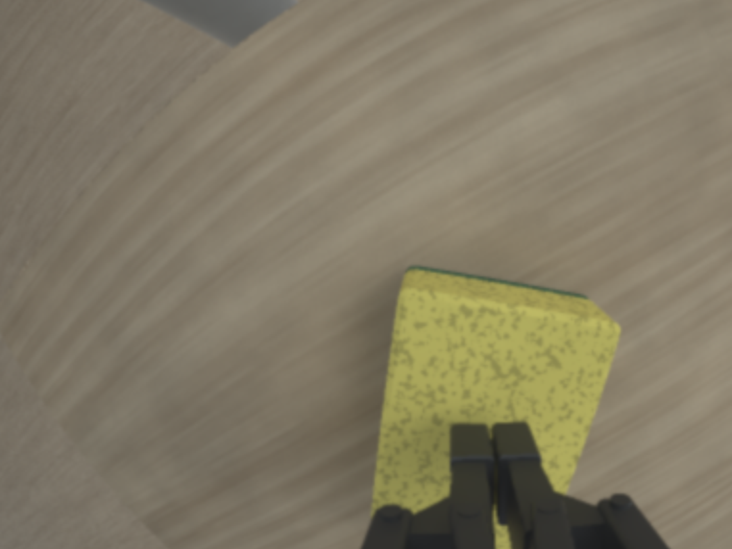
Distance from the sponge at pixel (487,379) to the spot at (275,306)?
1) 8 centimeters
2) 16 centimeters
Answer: 1
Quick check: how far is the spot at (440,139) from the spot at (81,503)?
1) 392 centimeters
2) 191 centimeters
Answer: 2
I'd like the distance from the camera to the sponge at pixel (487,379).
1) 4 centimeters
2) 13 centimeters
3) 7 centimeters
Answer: 2
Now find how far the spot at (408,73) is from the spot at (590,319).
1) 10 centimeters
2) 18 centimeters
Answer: 1
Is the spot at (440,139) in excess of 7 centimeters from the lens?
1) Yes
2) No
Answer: 1
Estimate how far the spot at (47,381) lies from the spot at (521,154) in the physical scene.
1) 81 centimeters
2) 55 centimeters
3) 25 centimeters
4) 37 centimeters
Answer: 3
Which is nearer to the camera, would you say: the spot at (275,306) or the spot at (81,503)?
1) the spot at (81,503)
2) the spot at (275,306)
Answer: 2
